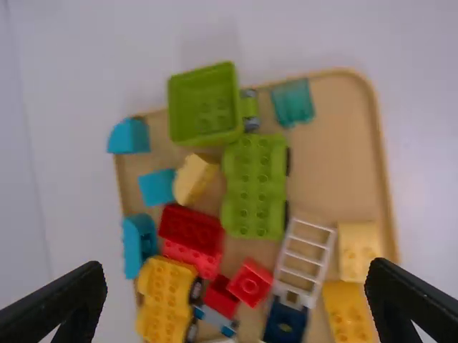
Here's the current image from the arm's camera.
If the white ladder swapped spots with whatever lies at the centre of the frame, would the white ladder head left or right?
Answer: left
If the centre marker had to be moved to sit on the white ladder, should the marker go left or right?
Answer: right
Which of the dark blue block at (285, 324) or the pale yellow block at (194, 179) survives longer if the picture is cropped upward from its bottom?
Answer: the pale yellow block
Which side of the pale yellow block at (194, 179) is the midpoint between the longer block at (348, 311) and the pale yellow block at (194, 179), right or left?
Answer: right
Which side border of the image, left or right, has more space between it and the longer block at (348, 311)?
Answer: left
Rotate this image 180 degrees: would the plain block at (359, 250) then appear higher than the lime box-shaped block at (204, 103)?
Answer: yes
